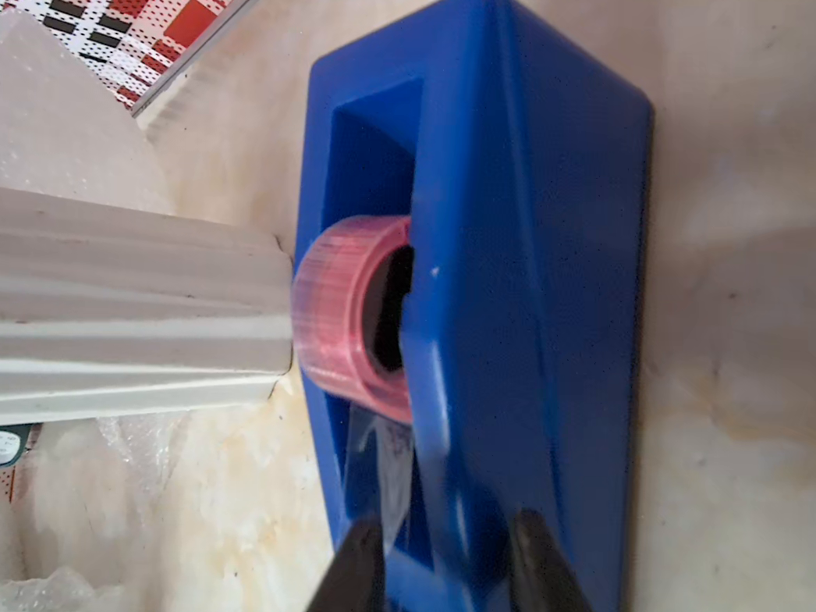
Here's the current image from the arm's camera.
Tell me how far into the scene the blue tape dispenser at (496, 207) sits, measured from the camera.
A) 9.2 cm B) 19.4 cm C) 40.9 cm
A) 9.2 cm

Compute the lateral displacement of the blue tape dispenser at (496, 207) from the center of the fingertips.
right 1.0 cm

